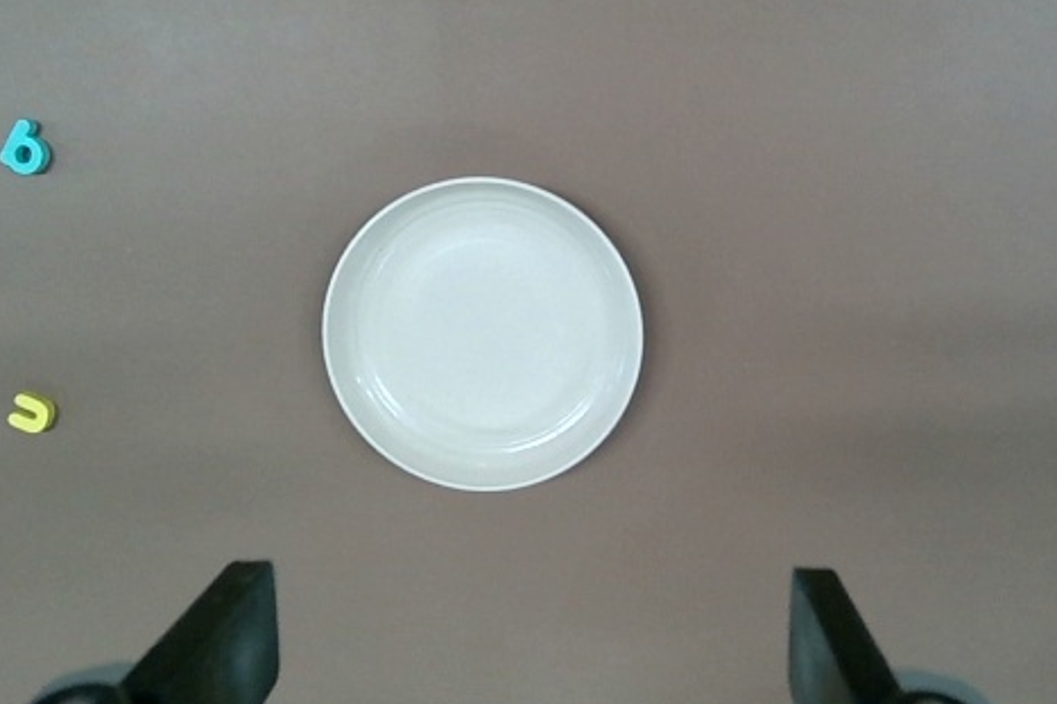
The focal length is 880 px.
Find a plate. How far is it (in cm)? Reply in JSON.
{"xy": [480, 315], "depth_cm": 55.9}
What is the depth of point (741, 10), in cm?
53.2
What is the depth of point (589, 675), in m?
0.598
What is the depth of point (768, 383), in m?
0.565
